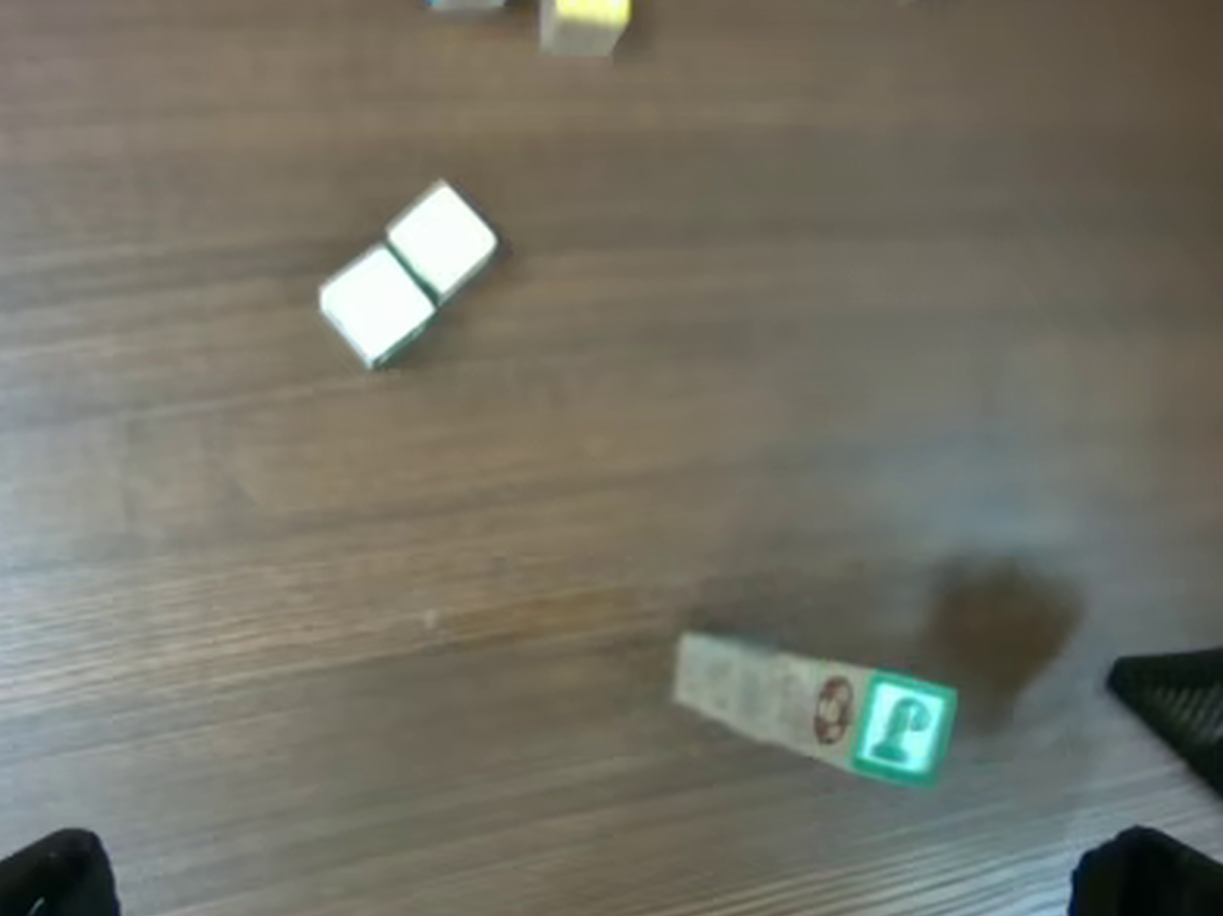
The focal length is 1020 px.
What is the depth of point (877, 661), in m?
0.461
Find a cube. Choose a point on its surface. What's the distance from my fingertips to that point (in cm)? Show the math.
Where the fingertips would meet: at (603, 881), depth ≈ 9.5 cm
Cube: at (380, 311), depth ≈ 37.5 cm
Ahead = object depth − fingertip depth = 37.5 − 9.5 = 28.0 cm
Right of the fingertips ≈ -8.5 cm
Down from the fingertips ≈ -11.2 cm
Distance = √(ahead² + right² + down²) = √(28.0² + (-8.5)² + (-11.2)²) = 31.3 cm
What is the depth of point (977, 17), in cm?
49.1
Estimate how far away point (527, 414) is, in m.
0.420
